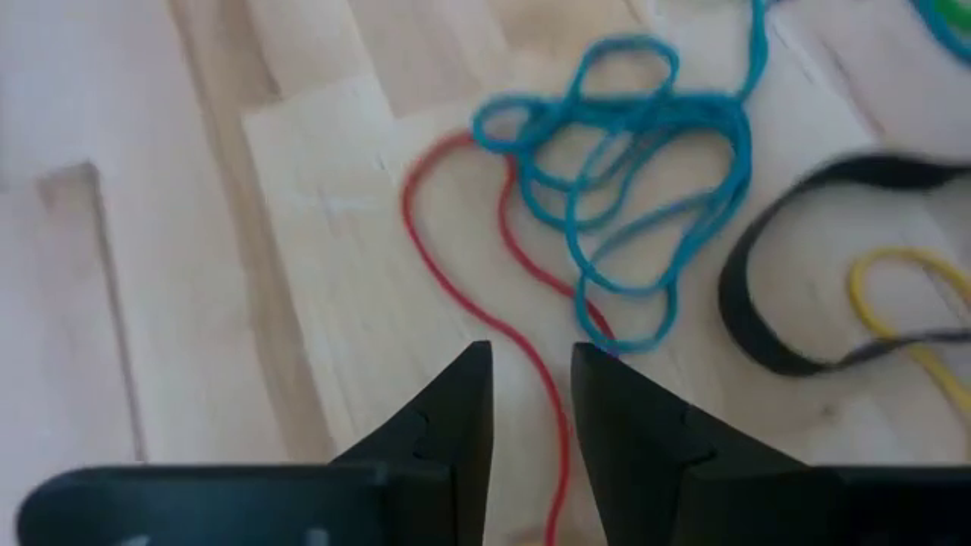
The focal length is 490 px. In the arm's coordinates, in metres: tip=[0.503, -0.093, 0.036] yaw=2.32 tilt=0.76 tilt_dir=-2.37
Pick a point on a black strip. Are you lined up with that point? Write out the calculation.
Black strip: at (885, 172)
Going straight down, the gripper lands at: (531, 379)
Error right in the image ≈ 0.104 m
Error up in the image ≈ 0.058 m
Image right, in the arm's axes = (cos(yaw), sin(yaw)) = (cos(2.32), sin(2.32)) = (-0.681, 0.732)
Image up, in the arm's axes = (-sin(yaw), cos(yaw)) = (-0.732, -0.681)
Move = error right × image right + error up × image up = 0.104 × (-0.681, 0.732) + 0.058 × (-0.732, -0.681) = (-0.113, 0.037) m
New position = tip + move = (0.503, -0.093) + (-0.113, 0.037) = (0.390, -0.056) m
Distance to move = √((-0.113)² + 0.037²) = 0.119 m
Lined up (within 0.02 m)? 0.119 ≥ 0.02, so no
